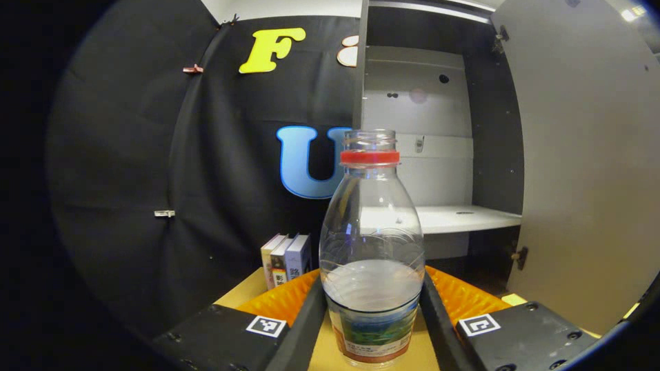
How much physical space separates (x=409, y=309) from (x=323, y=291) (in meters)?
0.05

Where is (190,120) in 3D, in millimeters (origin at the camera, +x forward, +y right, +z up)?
(829, -658, 309)

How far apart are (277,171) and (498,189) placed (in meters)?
0.76

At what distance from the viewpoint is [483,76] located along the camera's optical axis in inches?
18.30

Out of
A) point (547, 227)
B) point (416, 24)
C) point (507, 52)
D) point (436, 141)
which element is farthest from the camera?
point (436, 141)

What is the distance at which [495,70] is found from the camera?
15.37 inches

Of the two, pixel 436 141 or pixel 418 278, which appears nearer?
pixel 418 278

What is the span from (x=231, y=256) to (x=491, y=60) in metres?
1.26

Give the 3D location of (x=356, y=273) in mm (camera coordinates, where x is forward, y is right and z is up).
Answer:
(98, 11, -48)

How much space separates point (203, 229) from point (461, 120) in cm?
113.7

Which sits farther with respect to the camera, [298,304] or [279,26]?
[279,26]

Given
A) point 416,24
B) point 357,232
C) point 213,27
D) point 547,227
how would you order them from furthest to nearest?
point 213,27, point 416,24, point 547,227, point 357,232

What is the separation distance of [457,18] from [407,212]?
625mm

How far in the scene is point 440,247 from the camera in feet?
2.00

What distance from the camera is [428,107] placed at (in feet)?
2.02

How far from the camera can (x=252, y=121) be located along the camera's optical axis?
33.33 inches

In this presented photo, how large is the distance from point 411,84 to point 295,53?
58.1 cm

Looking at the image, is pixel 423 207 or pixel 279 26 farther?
pixel 279 26

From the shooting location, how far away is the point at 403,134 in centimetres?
62.6

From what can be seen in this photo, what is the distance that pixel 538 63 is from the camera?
0.695 ft

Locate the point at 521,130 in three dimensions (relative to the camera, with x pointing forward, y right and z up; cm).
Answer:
(33.3, 41.1, 12.9)

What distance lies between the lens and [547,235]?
244 mm

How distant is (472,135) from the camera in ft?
1.94
